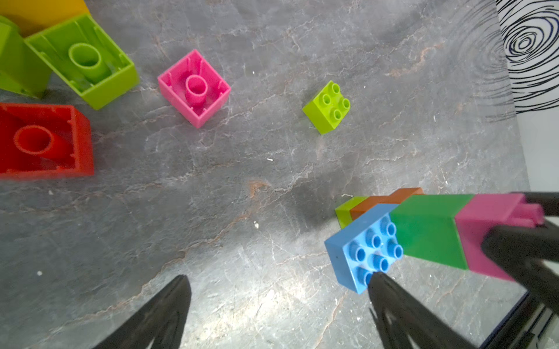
A ruler laid along the blue brick at pixel (364, 249) would read about 5.2 cm.
Of the square red lego brick at pixel (45, 132) and the green square lego brick at pixel (422, 217), the lower depth value goes to the square red lego brick.
